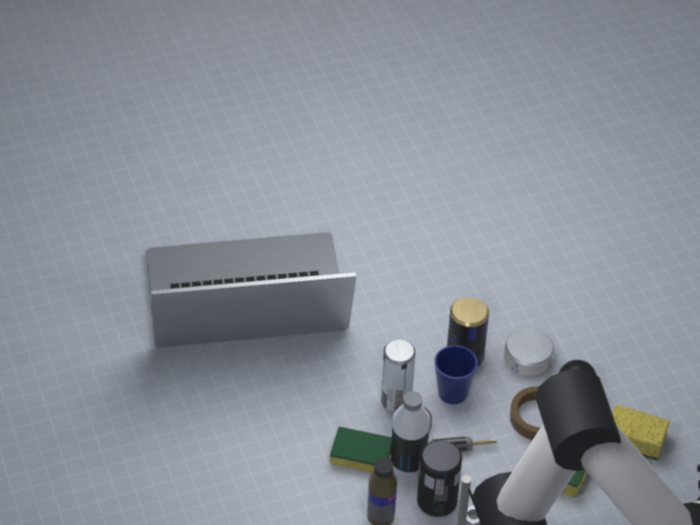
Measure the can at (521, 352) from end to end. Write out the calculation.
Physical size ≈ 8.5 cm
Endpoints: (504, 352), (554, 352)
Size in the image = 554 - 504 = 50 px
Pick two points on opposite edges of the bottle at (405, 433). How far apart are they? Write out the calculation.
Physical size ≈ 5.7 cm
Endpoints: (392, 433), (428, 435)
Size in the image = √((428 - 392)² + (435 - 433)²) = 36 px
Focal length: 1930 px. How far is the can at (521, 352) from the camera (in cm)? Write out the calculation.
Depth = focal length · physical size / size in the image = 1930 · 8.5 / 50 = 328.1 cm
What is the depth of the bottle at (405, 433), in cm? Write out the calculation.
Depth = focal length · physical size / size in the image = 1930 · 5.7 / 36 = 305.6 cm
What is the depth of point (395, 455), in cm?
310.9
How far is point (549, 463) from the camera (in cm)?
278.2
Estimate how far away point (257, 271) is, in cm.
341.7
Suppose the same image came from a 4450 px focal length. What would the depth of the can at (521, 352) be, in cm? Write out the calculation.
Depth = focal length · physical size / size in the image = 4450 · 8.5 / 50 = 756.5 cm
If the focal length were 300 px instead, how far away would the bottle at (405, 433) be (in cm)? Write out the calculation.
Depth = focal length · physical size / size in the image = 300 · 5.7 / 36 = 47.5 cm
